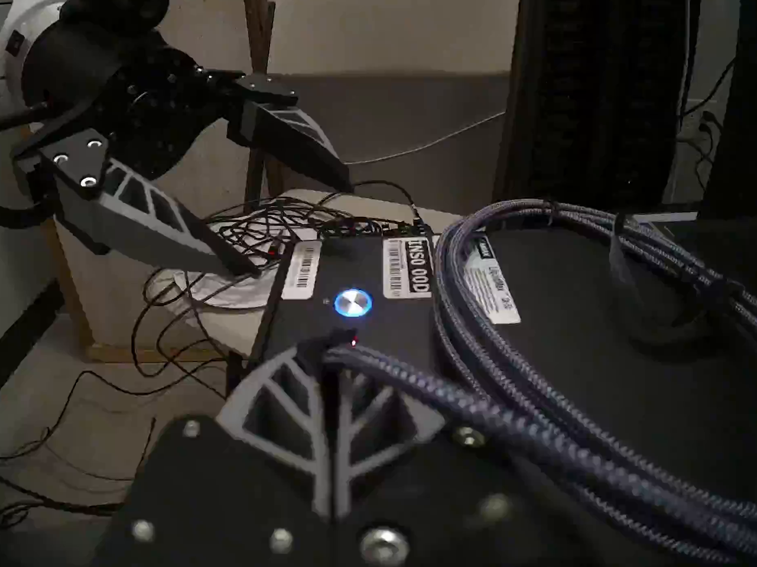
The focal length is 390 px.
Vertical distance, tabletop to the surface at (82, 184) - 0.08 meters
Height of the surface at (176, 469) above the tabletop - 0.06 meters
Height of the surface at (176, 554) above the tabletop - 0.07 meters
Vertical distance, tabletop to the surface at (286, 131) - 0.06 meters
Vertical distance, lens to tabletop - 0.13 meters
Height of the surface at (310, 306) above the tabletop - 0.00 meters
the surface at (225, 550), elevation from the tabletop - 0.07 meters
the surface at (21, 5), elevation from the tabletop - 0.16 meters
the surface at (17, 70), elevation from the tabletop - 0.12 meters
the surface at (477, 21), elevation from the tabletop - 0.06 meters
